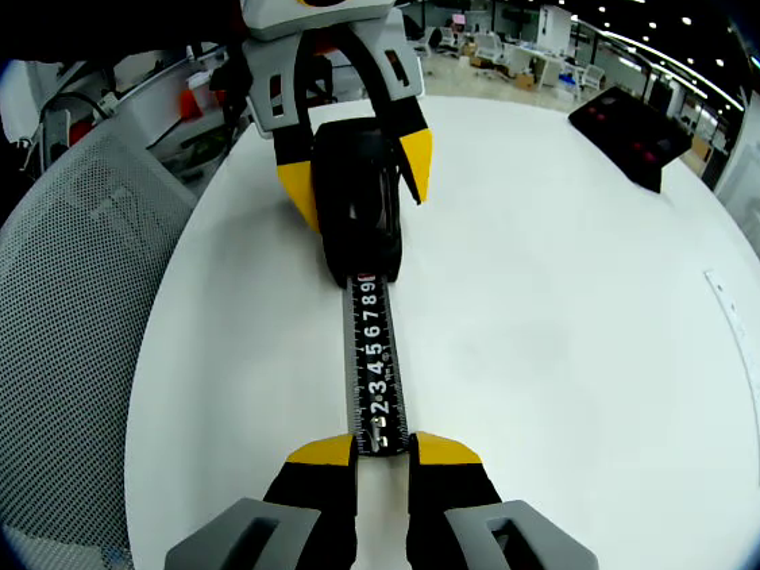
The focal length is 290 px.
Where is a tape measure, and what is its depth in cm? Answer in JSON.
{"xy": [378, 426], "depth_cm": 11.7}
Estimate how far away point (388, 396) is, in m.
0.12
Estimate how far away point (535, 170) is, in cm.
23.9
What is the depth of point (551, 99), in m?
2.52
